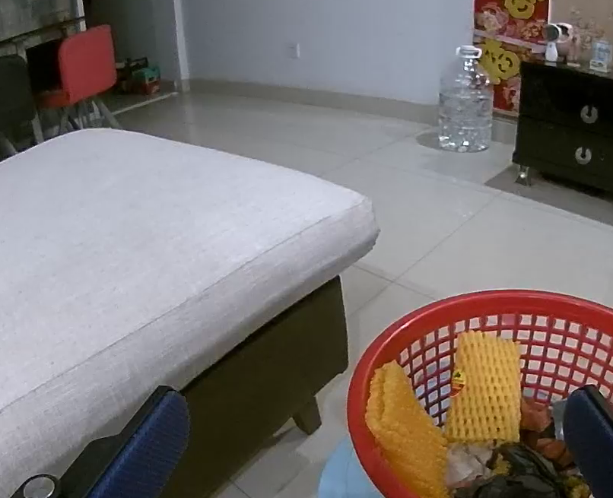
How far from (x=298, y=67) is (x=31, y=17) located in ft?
6.472

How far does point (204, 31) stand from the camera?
3.168 meters

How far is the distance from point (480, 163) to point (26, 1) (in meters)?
3.091

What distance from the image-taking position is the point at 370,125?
223.3cm

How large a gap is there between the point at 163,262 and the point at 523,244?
105.9cm

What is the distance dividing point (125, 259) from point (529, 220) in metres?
1.212

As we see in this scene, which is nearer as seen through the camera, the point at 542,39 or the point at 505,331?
the point at 505,331

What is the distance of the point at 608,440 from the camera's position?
0.075 metres

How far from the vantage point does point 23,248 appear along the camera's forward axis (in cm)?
49.2

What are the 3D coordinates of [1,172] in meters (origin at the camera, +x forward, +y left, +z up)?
(0.770, 0.599, 0.149)

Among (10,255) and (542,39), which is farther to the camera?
(542,39)

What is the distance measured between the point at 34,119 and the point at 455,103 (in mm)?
1907

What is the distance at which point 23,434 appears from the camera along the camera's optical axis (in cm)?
29.2

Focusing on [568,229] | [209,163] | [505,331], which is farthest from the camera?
[568,229]

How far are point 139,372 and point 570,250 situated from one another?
1.175 meters

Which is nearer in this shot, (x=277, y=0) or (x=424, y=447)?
(x=424, y=447)

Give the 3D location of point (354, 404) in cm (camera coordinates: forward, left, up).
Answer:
(23.8, -2.4, -8.2)

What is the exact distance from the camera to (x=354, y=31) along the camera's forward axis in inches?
90.43

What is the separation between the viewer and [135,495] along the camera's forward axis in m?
0.079

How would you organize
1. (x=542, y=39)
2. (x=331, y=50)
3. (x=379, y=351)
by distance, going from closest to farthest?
1. (x=379, y=351)
2. (x=542, y=39)
3. (x=331, y=50)

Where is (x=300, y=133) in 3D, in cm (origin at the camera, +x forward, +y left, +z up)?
(222.4, 3.9, 55.4)

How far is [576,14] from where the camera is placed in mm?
1462

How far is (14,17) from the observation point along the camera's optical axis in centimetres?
248.3
